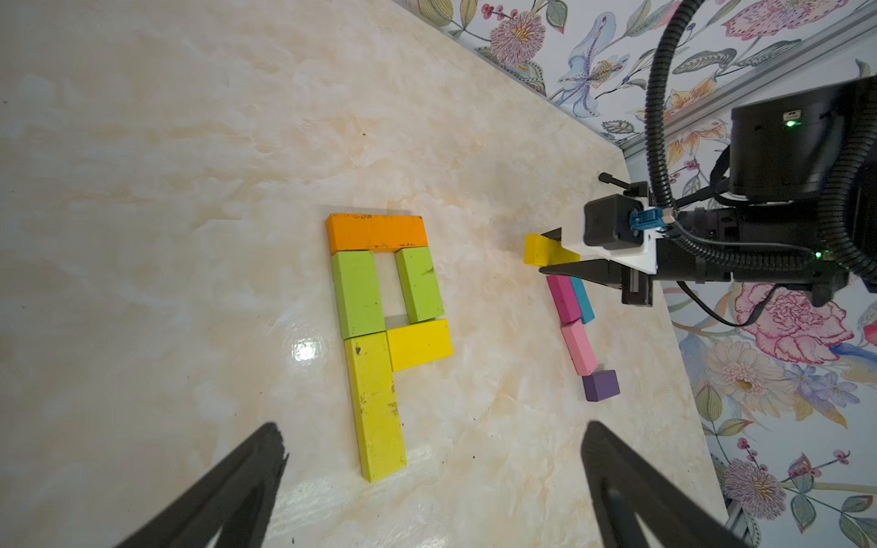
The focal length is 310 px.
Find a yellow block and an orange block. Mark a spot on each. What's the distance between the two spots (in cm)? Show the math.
Yellow block: pixel (540, 250), depth ≈ 30.2 cm
Orange block: pixel (377, 233), depth ≈ 25.0 cm
Gap in the image plane ≈ 15.1 cm
Depth gap = 30.2 − 25.0 = 5.2 cm
Total distance = √(gap in the image plane² + depth gap²) = √(15.1² + 5.2²) = 16.0 cm
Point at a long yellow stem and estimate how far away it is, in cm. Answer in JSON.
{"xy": [377, 407], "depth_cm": 21.3}
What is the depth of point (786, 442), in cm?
55.0
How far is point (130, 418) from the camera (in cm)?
15.4
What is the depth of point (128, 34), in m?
0.196
